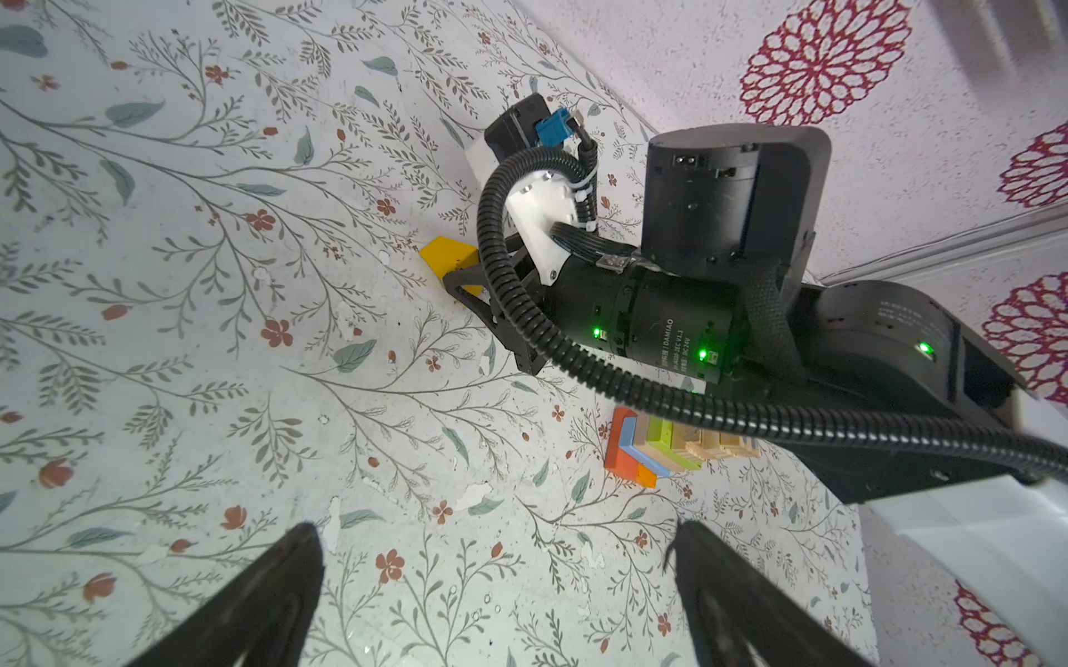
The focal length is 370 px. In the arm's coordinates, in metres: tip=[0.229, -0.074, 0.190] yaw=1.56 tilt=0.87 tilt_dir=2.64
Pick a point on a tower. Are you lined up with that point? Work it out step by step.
Tower: pixel (665, 448)
Spot straight below the gripper: (359, 483)
Gap right in the image ≈ 0.247 m
Gap up in the image ≈ 0.020 m
Image right, in the arm's axes = (cos(yaw), sin(yaw)) = (cos(1.56), sin(1.56)) = (0.011, 1.000)
Image up, in the arm's axes = (-sin(yaw), cos(yaw)) = (-1.000, 0.011)
Move = gap right × image right + gap up × image up = 0.247 × (0.011, 1.000) + 0.020 × (-1.000, 0.011) = (-0.017, 0.247) m
Goal = tip + move = (0.229, -0.074) + (-0.017, 0.247) = (0.212, 0.173) m
Distance to move = √((-0.017)² + 0.247²) = 0.248 m
Lined up (within 0.02 m)? 0.248 ≥ 0.02, so no
